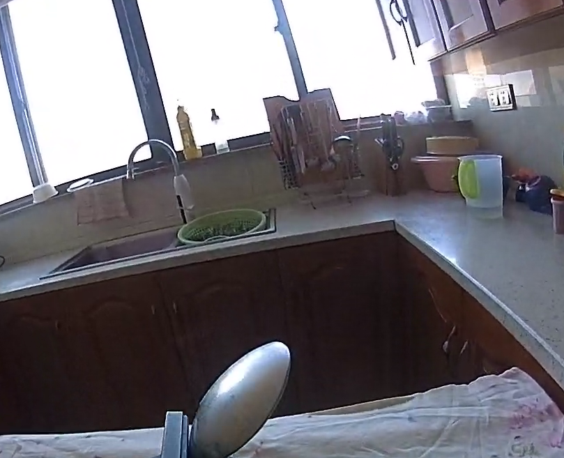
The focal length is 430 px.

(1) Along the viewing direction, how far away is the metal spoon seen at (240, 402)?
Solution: 0.09 m
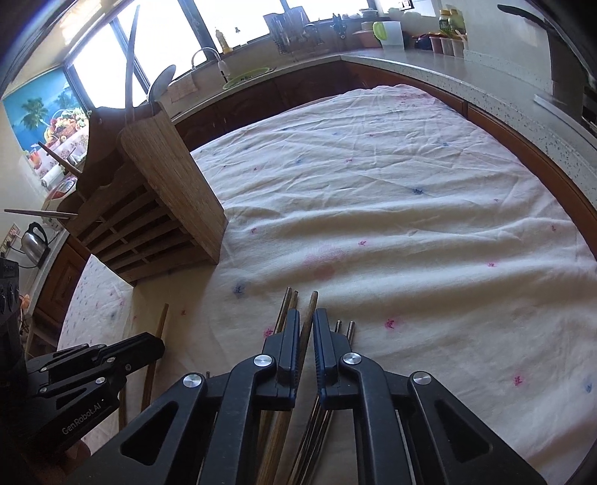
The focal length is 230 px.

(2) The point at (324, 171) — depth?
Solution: 0.23 m
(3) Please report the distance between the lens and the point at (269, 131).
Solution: 0.36 m
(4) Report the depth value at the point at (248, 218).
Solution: 0.22 m
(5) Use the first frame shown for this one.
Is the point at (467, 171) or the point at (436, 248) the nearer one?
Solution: the point at (436, 248)
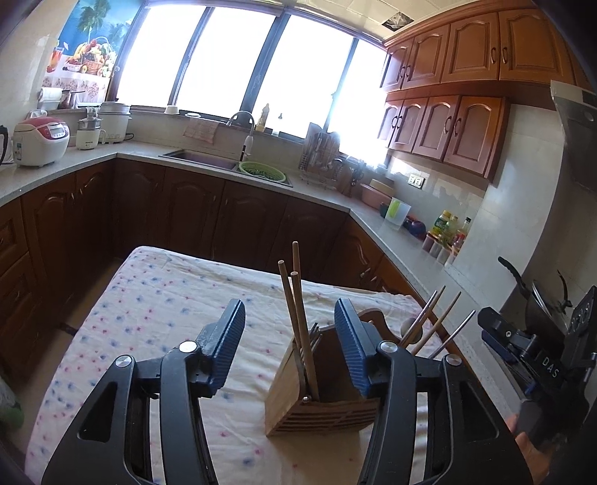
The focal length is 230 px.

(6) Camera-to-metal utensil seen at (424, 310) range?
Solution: 0.24 m
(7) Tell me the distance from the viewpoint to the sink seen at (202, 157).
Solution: 1.45 m
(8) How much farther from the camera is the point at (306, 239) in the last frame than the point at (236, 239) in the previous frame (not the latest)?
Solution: 1.15 m
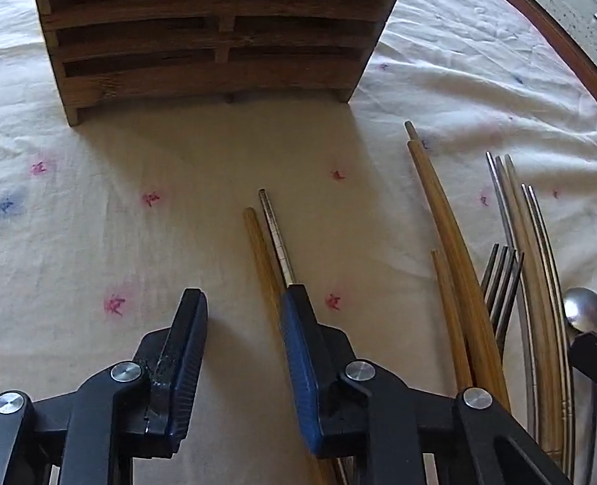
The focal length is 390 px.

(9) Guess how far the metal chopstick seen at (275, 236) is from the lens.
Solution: 0.15 m
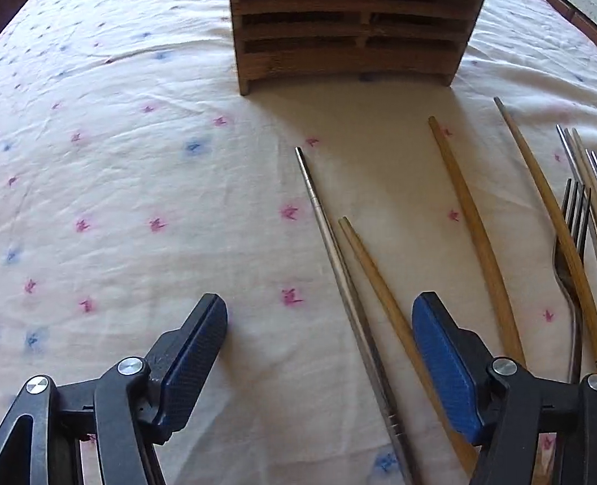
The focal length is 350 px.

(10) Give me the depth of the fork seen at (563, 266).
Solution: 0.14 m
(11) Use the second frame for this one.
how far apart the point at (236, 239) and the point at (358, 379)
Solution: 0.17 m
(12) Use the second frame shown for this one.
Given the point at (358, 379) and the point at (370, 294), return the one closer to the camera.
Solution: the point at (358, 379)
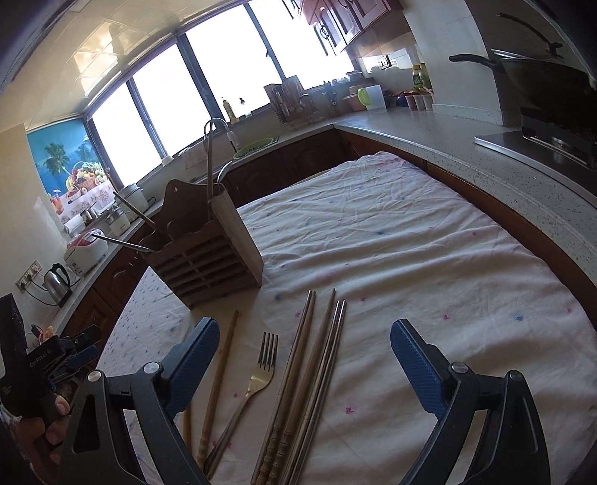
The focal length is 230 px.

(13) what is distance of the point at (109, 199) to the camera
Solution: 1.66 m
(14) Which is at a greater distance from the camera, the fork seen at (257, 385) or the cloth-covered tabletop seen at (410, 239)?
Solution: the cloth-covered tabletop
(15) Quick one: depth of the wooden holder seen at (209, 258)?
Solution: 0.29 m
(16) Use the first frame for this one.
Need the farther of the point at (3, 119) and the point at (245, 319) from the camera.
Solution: the point at (3, 119)
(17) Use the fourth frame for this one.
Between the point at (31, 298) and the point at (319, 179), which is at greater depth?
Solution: the point at (319, 179)
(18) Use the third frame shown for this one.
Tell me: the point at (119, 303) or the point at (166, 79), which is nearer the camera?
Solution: the point at (119, 303)
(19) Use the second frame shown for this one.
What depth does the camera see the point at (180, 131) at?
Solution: 1.04 m
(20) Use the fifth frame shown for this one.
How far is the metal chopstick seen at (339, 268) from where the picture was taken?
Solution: 0.14 m
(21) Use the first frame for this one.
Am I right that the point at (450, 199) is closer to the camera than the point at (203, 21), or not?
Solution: yes
